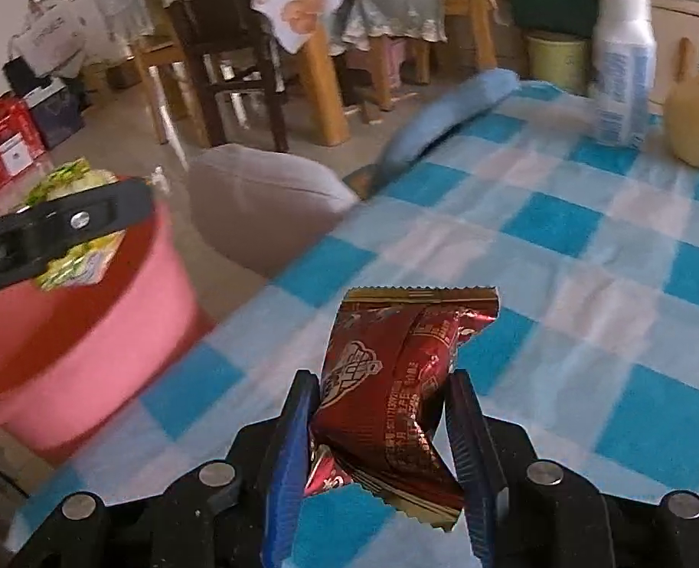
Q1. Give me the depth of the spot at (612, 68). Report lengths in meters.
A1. 0.303 meters

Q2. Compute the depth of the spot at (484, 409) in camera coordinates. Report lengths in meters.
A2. 0.206 meters

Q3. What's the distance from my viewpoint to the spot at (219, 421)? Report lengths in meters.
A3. 0.231 meters

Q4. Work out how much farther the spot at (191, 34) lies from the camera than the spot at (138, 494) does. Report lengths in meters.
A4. 1.172 meters

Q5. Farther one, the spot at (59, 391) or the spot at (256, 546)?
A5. The spot at (59, 391)

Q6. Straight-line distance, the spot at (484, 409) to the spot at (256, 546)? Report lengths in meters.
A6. 0.160 meters

